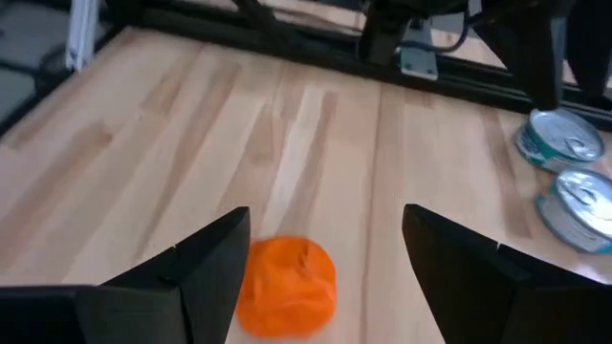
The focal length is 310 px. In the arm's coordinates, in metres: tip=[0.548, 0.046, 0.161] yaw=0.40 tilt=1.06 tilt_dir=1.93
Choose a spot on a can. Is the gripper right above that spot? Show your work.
Can: at (575, 209)
Going straight down, the gripper lands at: (308, 315)
Gap right in the picture ≈ 0.259 m
Gap up in the picture ≈ 0.105 m
Picture right, in the arm's axes = (cos(yaw), sin(yaw)) = (cos(0.40), sin(0.40)) = (0.921, 0.389)
Picture up, in the arm's axes = (-sin(yaw), cos(yaw)) = (-0.389, 0.921)
Move = gap right · picture right + gap up · picture up = 0.259 · (0.921, 0.389) + 0.105 · (-0.389, 0.921) = (0.198, 0.197) m
Goal = tip + move = (0.548, 0.046) + (0.198, 0.197) = (0.746, 0.243) m
Distance to move = √(0.198² + 0.197²) = 0.279 m
Lined up (within 0.02 m)? 0.279 ≥ 0.02, so no
